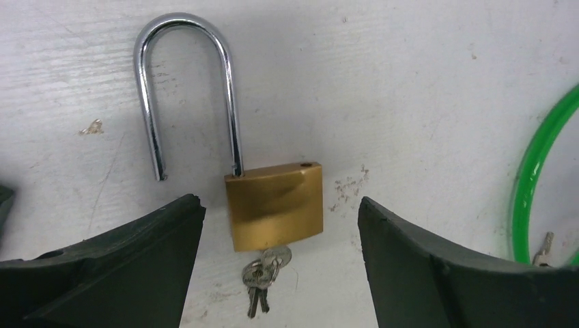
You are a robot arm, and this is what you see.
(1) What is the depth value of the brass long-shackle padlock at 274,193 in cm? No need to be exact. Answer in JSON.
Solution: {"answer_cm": 17}
